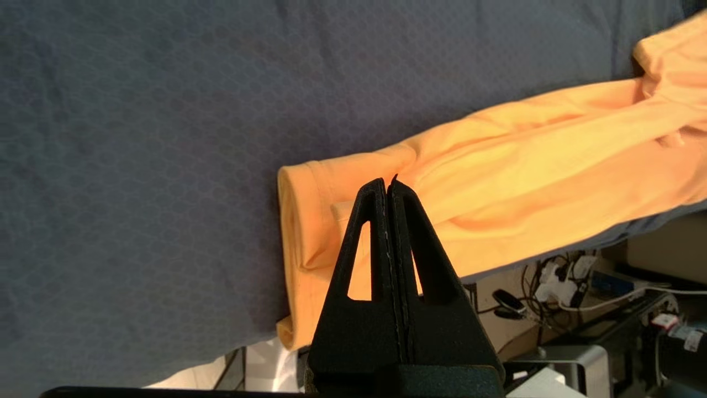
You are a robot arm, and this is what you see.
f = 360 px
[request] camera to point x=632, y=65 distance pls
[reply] 35.3 centimetres.
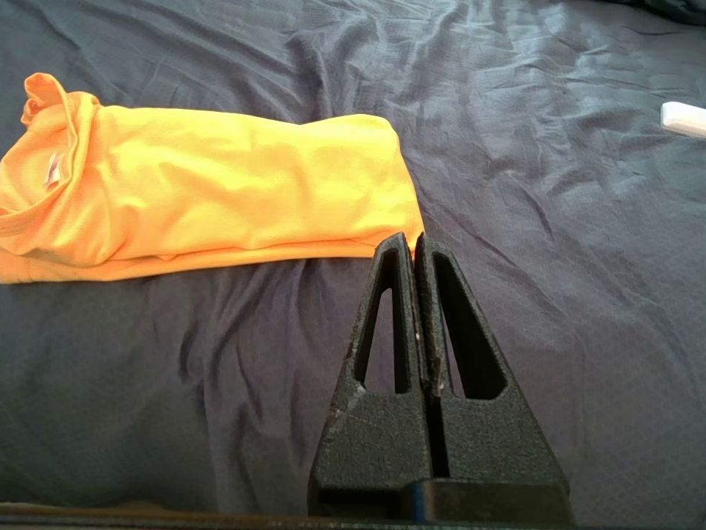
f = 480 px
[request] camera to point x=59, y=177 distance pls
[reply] 33.6 centimetres.
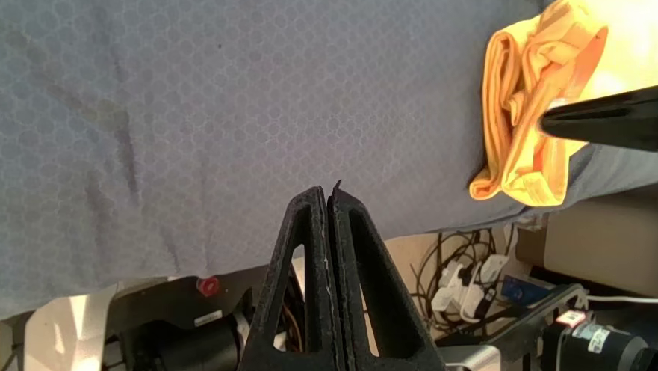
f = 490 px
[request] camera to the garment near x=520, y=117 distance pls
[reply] 37.5 centimetres.
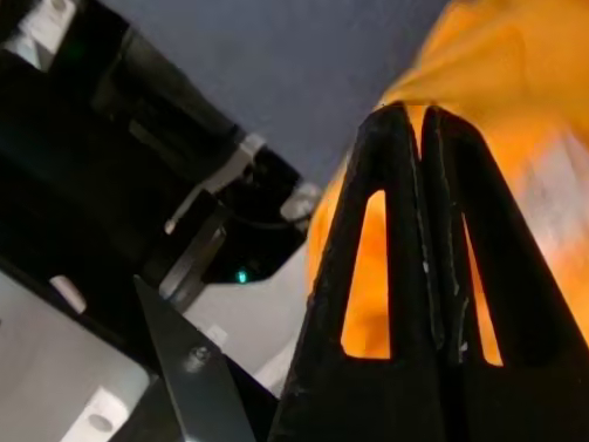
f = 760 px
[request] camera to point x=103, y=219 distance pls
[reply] 41.7 centimetres.
